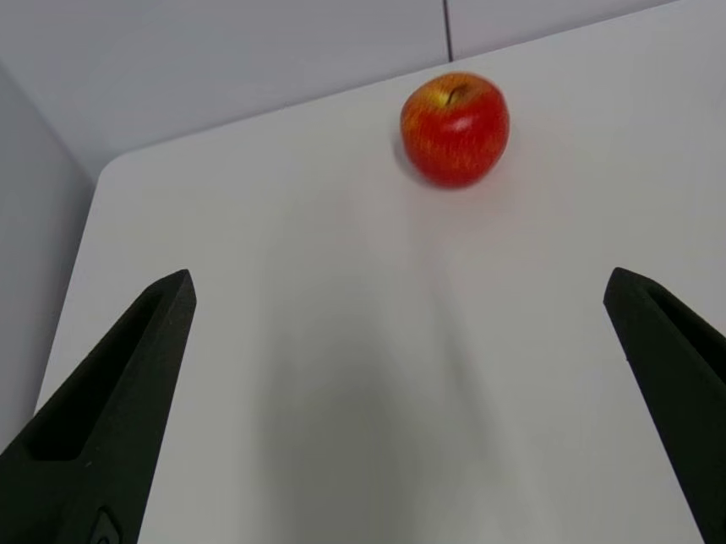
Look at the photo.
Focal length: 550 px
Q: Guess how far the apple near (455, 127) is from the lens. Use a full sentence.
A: Along the camera's viewing axis, the apple near (455, 127) is 0.382 metres out.
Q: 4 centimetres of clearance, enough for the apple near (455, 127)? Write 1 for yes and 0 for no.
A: 0
